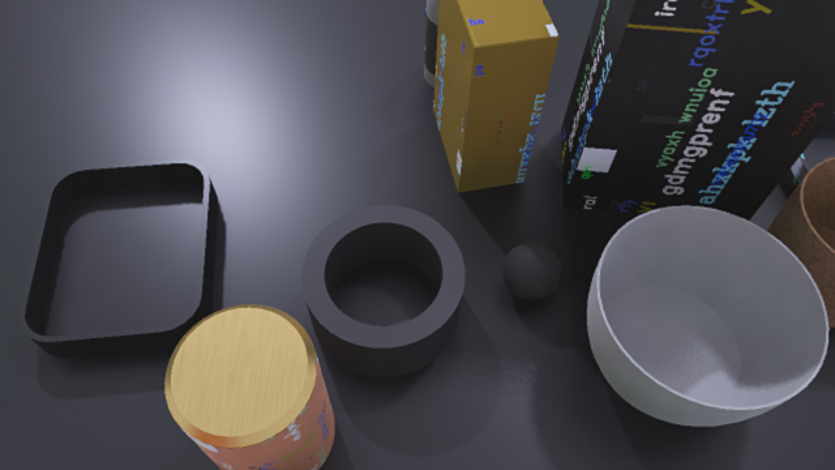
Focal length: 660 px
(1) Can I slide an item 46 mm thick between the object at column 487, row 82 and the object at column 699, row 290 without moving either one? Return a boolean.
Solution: True
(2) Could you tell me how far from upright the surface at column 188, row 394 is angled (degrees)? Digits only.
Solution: 90
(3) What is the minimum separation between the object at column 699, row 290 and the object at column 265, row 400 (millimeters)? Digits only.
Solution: 160
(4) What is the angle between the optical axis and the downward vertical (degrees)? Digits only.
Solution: 32
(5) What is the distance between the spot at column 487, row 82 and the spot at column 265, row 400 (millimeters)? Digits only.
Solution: 236
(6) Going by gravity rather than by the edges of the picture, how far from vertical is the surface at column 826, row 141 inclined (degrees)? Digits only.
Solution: 90
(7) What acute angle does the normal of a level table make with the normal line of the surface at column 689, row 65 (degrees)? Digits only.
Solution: 90
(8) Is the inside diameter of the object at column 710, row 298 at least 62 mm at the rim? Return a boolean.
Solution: True
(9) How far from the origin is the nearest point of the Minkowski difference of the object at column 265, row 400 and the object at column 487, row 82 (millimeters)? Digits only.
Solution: 185
